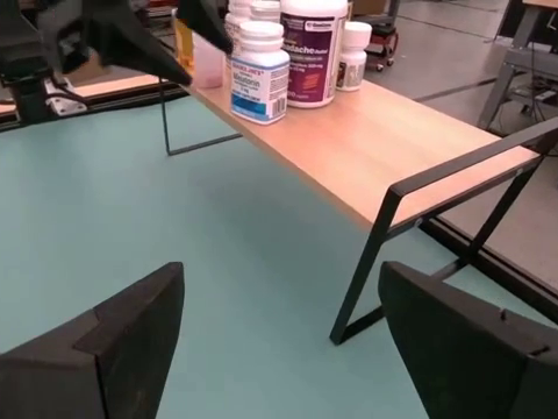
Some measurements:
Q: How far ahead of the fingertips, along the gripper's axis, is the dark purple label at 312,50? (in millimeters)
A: In the gripper's forward direction, the gap from the tips to the dark purple label at 312,50 measures 284 millimeters.
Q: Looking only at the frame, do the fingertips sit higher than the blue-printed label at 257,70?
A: No.
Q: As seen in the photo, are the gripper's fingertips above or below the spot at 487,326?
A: In the photo, the gripper's fingertips are above the spot at 487,326.
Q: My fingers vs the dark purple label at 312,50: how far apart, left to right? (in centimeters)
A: Measured sideways from the fingers, the position of the dark purple label at 312,50 is 5.2 centimeters right.
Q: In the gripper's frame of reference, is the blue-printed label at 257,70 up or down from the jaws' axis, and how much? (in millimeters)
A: The gripper's vertical error to the blue-printed label at 257,70, expressed in its own frame, is 56 millimeters up.
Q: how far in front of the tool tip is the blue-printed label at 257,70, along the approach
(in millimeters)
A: In the pointing direction, the distance still to close between the jaws and the blue-printed label at 257,70 is 271 millimeters.
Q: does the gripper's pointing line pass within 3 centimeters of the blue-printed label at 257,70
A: no
